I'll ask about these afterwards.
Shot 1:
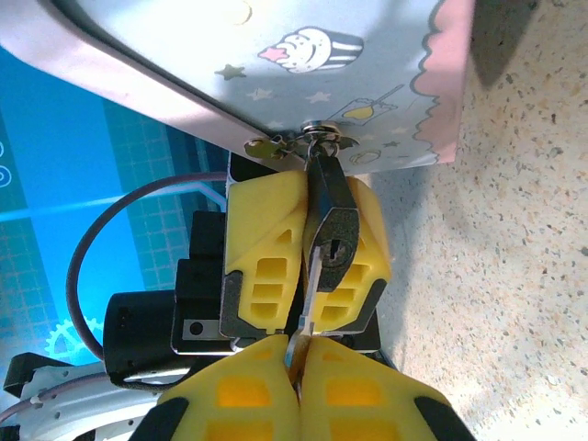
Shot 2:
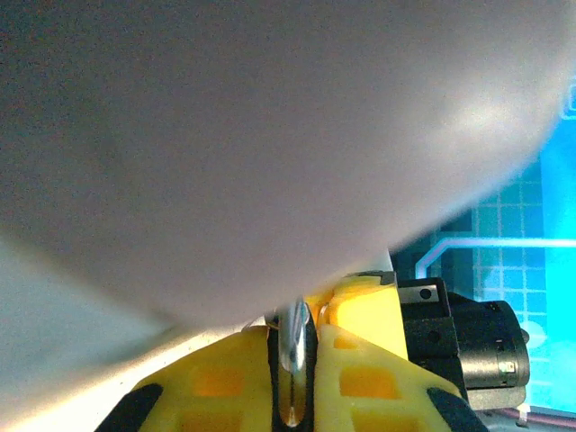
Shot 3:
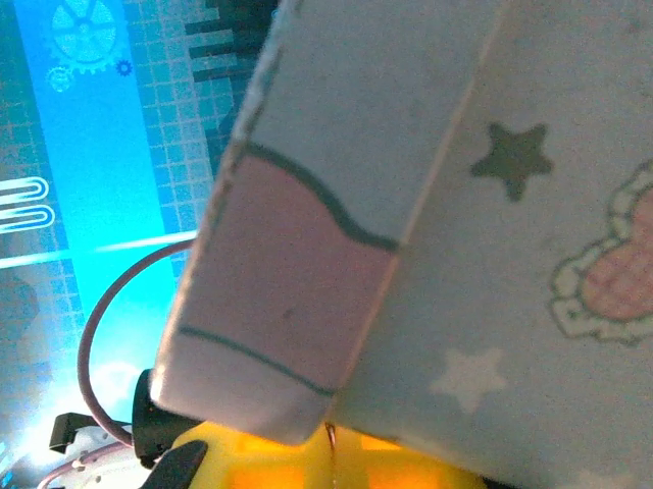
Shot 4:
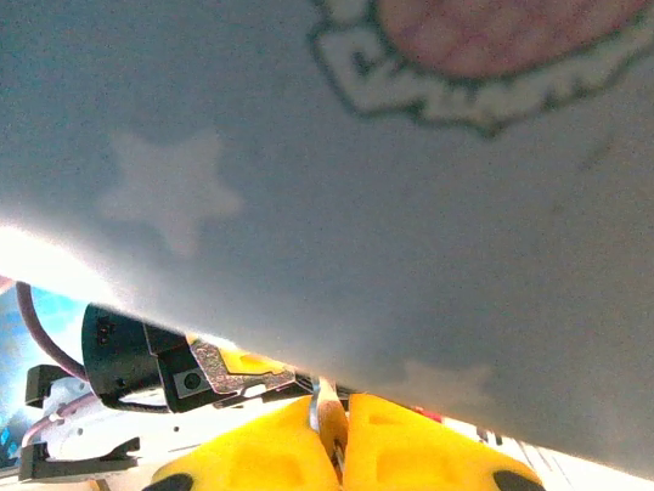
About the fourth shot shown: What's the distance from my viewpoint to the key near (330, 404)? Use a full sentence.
In camera coordinates, the key near (330, 404) has a depth of 8 centimetres.
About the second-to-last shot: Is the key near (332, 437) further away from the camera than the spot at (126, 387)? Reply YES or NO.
NO
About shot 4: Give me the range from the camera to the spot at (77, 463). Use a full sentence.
The camera's distance to the spot at (77, 463) comes out to 38 centimetres.
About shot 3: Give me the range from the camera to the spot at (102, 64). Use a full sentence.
The distance from the camera to the spot at (102, 64) is 74 centimetres.
